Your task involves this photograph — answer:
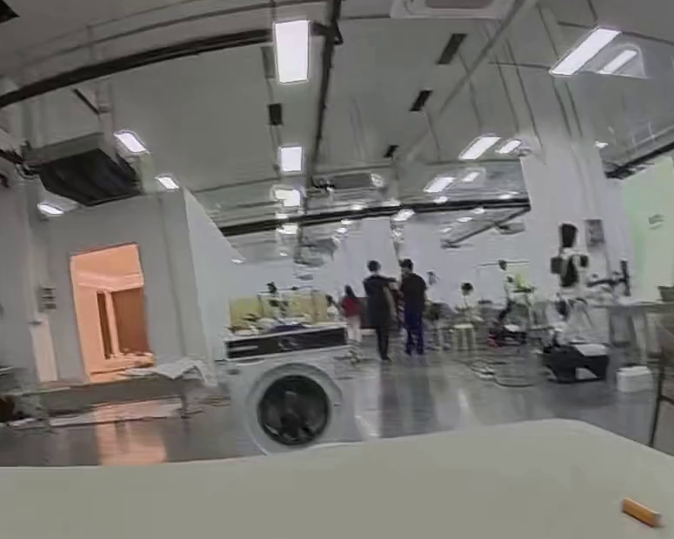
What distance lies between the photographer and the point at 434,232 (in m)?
9.201

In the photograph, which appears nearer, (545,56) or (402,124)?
(545,56)

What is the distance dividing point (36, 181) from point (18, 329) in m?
2.386

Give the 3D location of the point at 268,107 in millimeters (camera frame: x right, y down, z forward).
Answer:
(-1203, -3254, 9654)

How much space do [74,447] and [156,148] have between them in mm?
6820

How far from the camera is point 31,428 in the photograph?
499.1 cm

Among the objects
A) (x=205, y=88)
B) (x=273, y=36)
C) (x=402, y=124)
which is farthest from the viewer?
(x=402, y=124)

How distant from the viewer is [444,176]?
9.537 metres

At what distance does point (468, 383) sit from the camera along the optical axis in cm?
538.4

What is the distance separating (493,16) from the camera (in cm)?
412.3

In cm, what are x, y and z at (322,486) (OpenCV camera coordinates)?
(-1.5, 42.6, 92.5)

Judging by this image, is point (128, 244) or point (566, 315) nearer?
point (566, 315)

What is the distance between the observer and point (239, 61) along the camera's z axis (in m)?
8.090

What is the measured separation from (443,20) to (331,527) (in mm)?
8650

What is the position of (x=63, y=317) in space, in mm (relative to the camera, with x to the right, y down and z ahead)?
(-4159, 632, 6742)

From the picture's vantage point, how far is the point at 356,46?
8.205 metres

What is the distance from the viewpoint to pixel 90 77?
182.48 inches

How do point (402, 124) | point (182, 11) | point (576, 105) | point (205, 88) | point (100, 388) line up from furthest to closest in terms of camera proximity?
point (402, 124) > point (205, 88) > point (576, 105) > point (182, 11) > point (100, 388)

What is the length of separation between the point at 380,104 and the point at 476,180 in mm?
2549

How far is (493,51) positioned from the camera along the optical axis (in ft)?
22.659

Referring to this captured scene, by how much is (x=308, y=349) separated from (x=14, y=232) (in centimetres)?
602.5

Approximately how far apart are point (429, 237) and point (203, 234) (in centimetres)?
402.7

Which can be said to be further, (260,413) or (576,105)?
(576,105)
